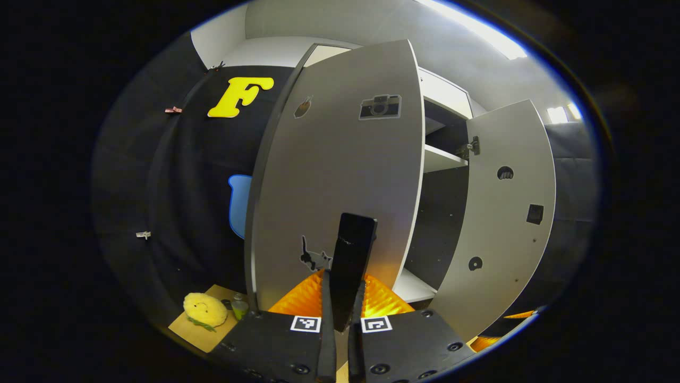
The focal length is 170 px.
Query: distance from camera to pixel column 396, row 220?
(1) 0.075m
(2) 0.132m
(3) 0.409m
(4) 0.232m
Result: (2)
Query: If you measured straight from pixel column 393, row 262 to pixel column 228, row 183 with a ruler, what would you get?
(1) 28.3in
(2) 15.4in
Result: (1)
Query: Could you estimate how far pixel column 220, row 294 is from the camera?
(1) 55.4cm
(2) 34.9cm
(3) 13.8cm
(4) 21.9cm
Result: (1)
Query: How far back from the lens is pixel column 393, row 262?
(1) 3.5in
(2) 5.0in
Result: (2)
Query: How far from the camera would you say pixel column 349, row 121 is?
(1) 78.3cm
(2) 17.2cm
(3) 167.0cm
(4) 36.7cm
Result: (2)
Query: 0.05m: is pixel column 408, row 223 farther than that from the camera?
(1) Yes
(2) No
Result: (1)
